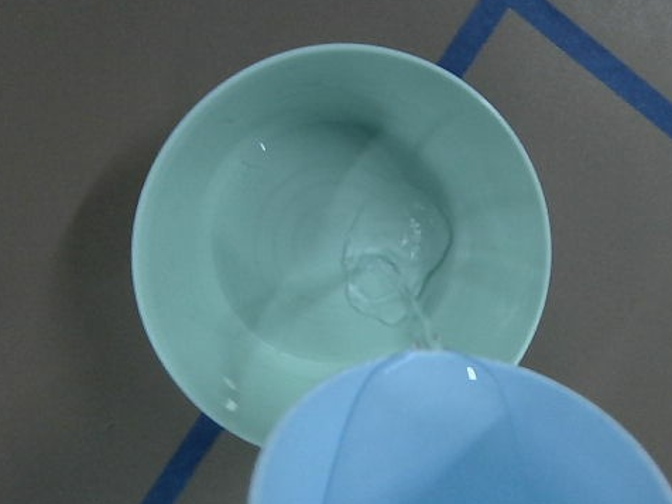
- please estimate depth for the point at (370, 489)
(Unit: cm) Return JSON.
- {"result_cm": 14.8}
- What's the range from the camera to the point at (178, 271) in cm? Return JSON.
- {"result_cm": 20.5}
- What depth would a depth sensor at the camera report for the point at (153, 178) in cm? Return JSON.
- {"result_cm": 17.8}
